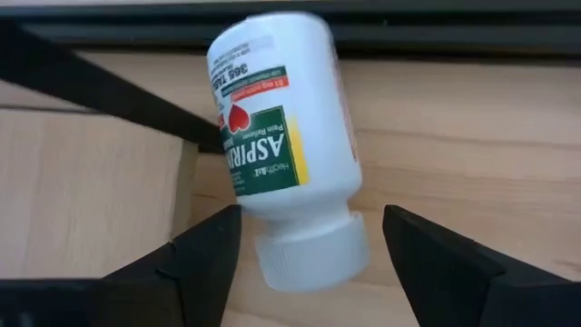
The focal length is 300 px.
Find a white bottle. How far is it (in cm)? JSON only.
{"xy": [285, 123], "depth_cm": 9.4}
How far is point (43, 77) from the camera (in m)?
0.059
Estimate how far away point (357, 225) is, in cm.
10.2
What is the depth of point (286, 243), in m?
0.098
